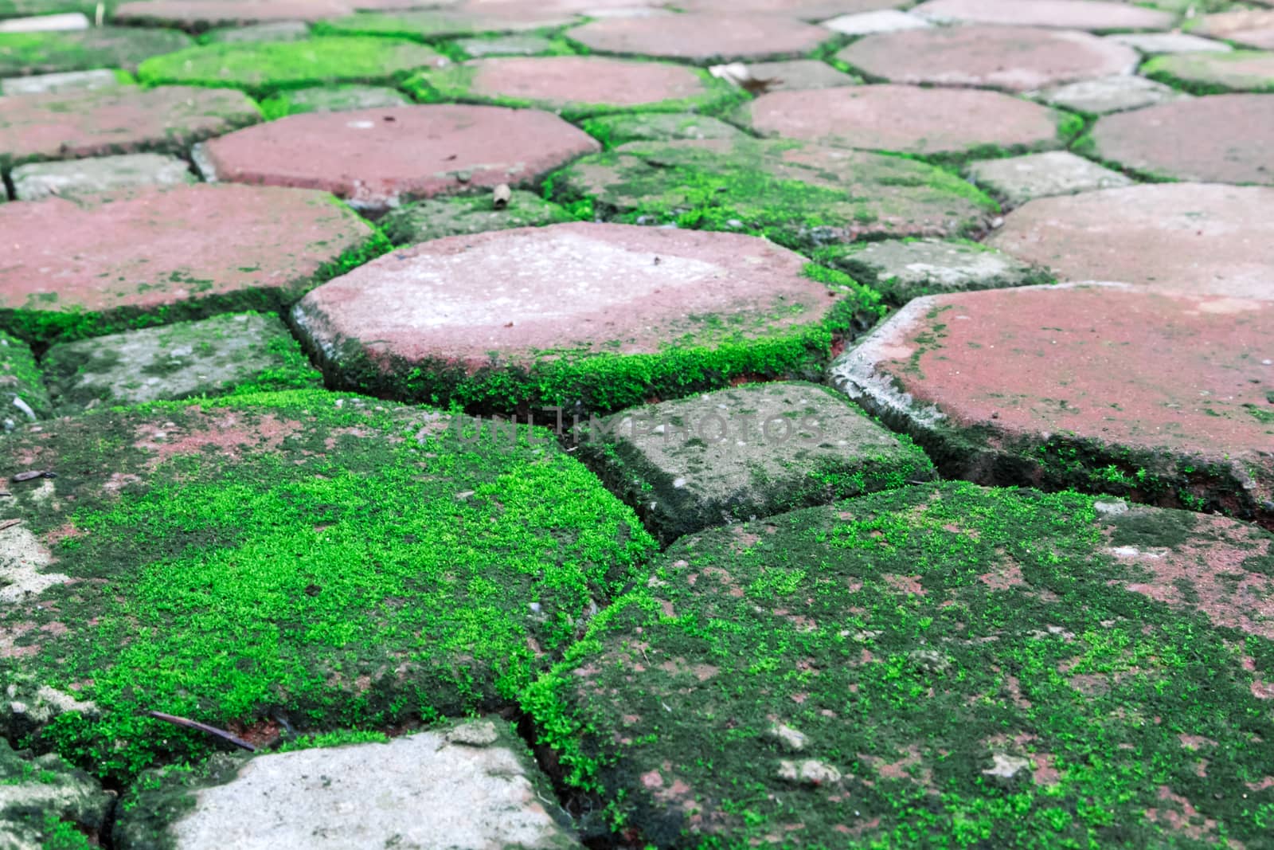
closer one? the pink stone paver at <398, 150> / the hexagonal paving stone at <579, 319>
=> The hexagonal paving stone.
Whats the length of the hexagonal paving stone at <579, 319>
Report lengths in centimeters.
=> 22.9 cm.
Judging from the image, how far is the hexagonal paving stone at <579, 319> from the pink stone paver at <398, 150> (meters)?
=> 0.242 m.
